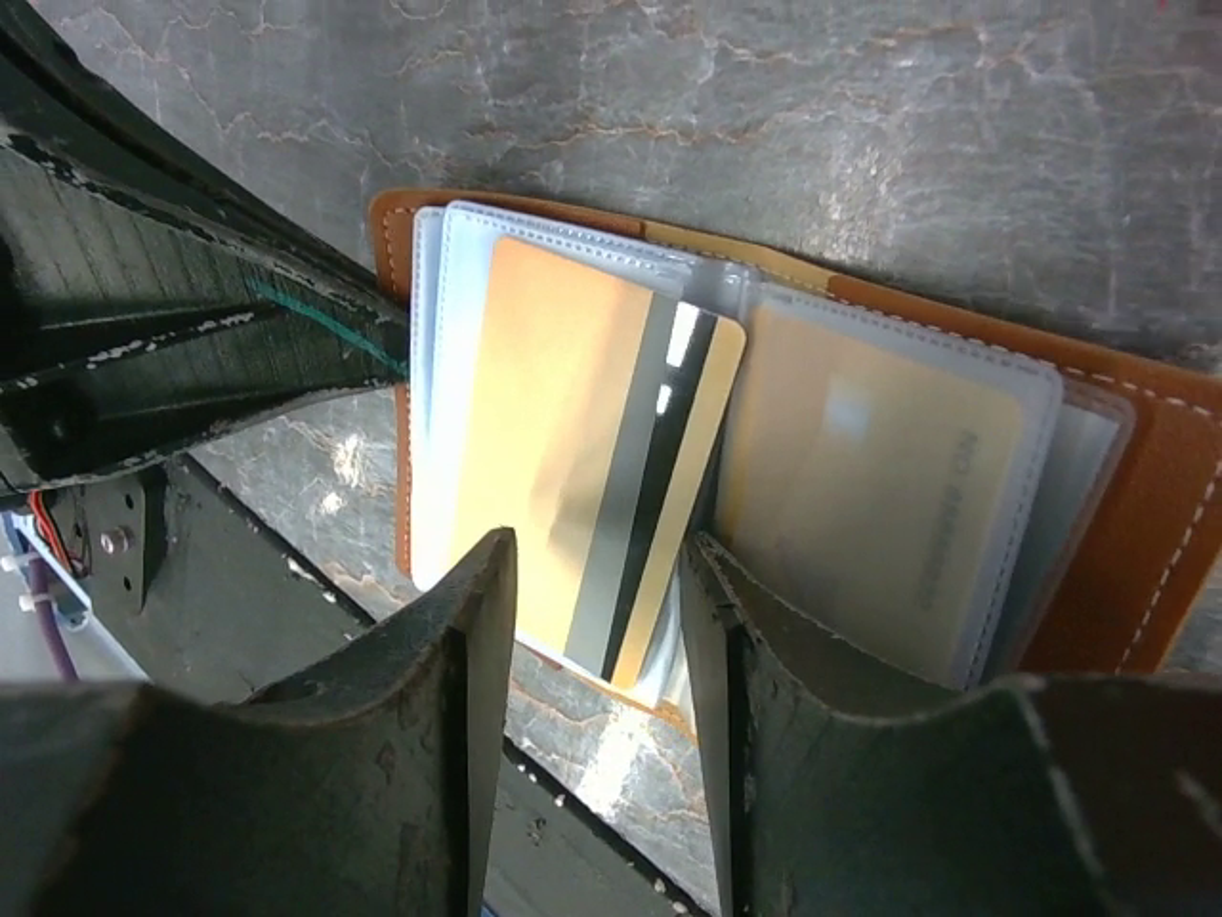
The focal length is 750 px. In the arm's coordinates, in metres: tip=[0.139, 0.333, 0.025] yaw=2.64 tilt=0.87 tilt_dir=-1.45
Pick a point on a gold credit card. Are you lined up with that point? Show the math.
Gold credit card: at (888, 440)
Where the gripper would land, going straight down: (597, 549)
Error right in the picture ~ 0.055 m
Error up in the picture ~ 0.028 m
Picture right, in the arm's axes = (cos(yaw), sin(yaw)) = (cos(2.64), sin(2.64)) = (-0.877, 0.481)
Picture up, in the arm's axes = (-sin(yaw), cos(yaw)) = (-0.481, -0.877)
Move = error right * picture right + error up * picture up = 0.055 * (-0.877, 0.481) + 0.028 * (-0.481, -0.877) = (-0.062, 0.002) m
New position = tip + move = (0.139, 0.333) + (-0.062, 0.002) = (0.077, 0.335) m
Distance to move = sqrt((-0.062)**2 + 0.002**2) = 0.062 m
Lined up (within 0.02 m)? 0.062 >= 0.02, so no
